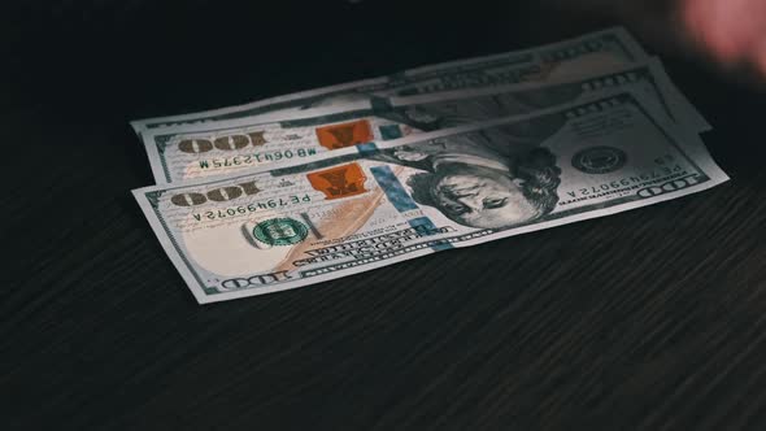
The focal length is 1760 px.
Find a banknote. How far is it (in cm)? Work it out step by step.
Pixel: (420, 196)
Edges: (165, 243), (700, 144)
Size in the image = √((700 - 165)² + (243 - 144)²) = 544 px
Real size ≈ 15.2 cm
Distance from the camera = focal length × real size / size in the image = 1760 × 15.2 / 544 = 49.2 cm
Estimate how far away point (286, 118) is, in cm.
52.6
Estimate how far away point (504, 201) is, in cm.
48.7
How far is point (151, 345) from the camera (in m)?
0.442
